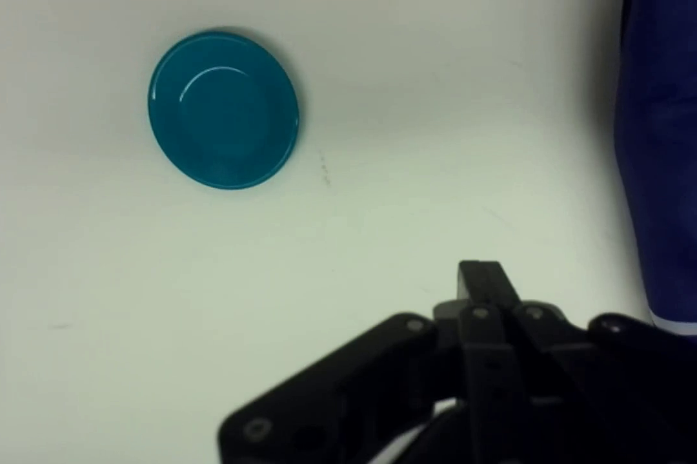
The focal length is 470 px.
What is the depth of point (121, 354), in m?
0.364
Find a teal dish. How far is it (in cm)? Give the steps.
Pixel: (223, 110)
Edges: (223, 32), (223, 188)
Span in the image = 188 − 32 = 156 px
True span ≈ 9.8 cm
Distance = focal length × true span / span in the image = 470 × 9.8 / 156 = 29.5 cm
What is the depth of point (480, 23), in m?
0.298
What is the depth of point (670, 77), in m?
0.253
